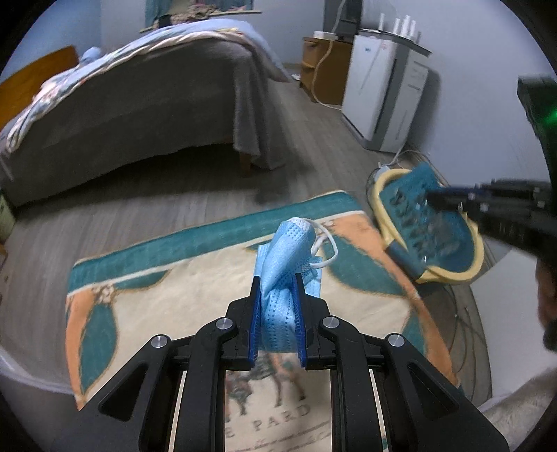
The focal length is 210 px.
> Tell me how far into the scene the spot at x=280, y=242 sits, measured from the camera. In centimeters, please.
~12.7 cm
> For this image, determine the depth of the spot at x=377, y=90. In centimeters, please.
~72.3 cm
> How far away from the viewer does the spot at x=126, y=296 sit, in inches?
~8.7 in
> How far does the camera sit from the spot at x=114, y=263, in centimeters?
~24.2 cm
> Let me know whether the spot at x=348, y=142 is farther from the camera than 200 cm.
No
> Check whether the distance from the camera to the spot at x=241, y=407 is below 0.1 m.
No
